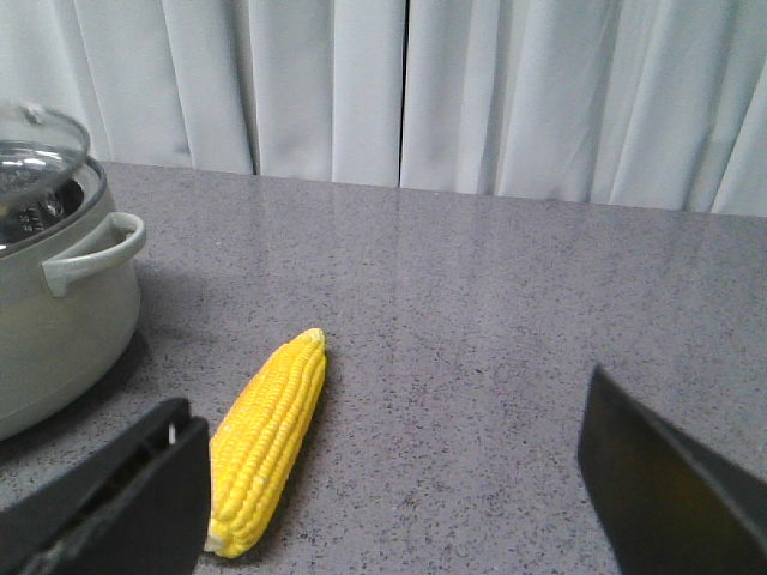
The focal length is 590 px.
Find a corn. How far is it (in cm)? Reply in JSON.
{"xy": [257, 440], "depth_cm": 33.2}
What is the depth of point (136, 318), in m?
0.451
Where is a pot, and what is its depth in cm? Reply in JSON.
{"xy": [70, 296], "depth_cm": 36.3}
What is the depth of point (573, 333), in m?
0.505
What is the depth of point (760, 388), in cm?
45.1
